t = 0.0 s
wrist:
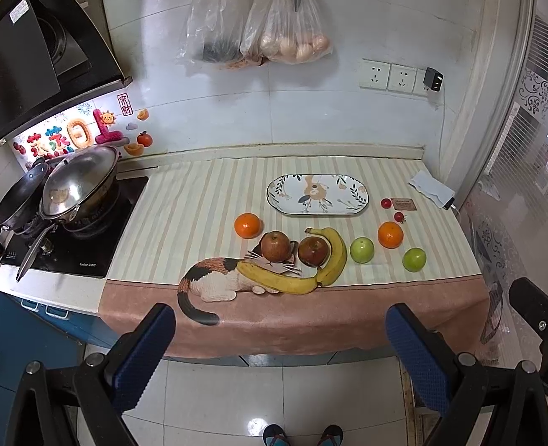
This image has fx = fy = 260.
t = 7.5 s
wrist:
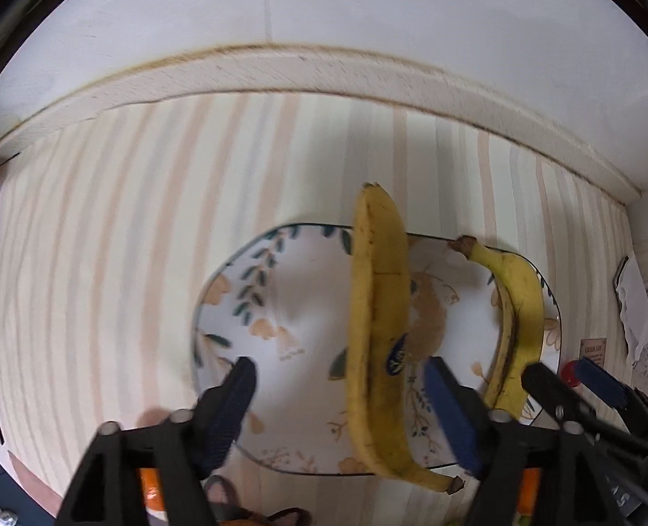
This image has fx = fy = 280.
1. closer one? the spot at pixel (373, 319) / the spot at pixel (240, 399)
the spot at pixel (240, 399)
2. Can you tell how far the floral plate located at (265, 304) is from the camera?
17.0 cm
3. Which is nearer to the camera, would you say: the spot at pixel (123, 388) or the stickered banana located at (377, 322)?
the stickered banana located at (377, 322)
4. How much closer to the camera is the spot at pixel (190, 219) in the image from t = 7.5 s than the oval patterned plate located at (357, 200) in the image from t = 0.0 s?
48.3 cm
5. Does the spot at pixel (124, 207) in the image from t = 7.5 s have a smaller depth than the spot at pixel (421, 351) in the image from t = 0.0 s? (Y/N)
N
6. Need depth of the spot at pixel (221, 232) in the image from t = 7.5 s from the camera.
18.8 cm
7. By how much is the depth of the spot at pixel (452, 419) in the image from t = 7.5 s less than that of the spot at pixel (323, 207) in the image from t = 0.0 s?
58.9 cm
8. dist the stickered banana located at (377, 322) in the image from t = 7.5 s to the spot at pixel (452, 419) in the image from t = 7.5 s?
6.6 cm
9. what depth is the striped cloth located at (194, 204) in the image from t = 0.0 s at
70.5 cm
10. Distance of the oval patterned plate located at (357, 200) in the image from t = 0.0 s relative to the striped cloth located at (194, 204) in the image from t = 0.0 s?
45.3 cm
